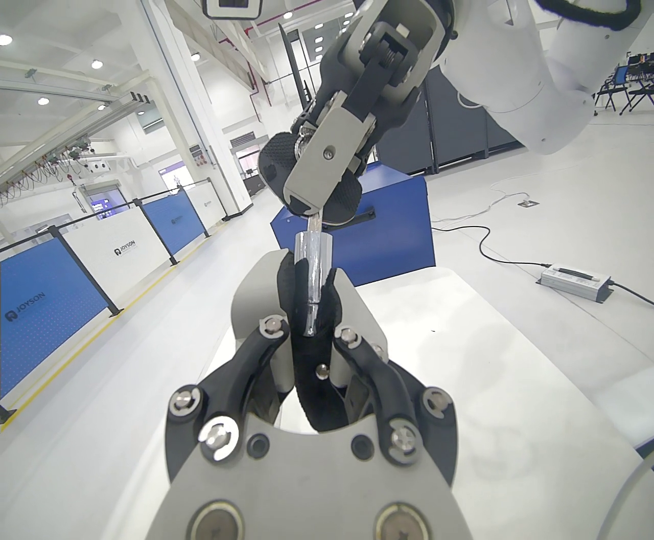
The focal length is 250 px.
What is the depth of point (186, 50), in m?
4.303
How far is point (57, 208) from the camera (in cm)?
424.0
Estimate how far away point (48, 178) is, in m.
4.628
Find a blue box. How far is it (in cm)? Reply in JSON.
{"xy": [391, 244], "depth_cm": 64.7}
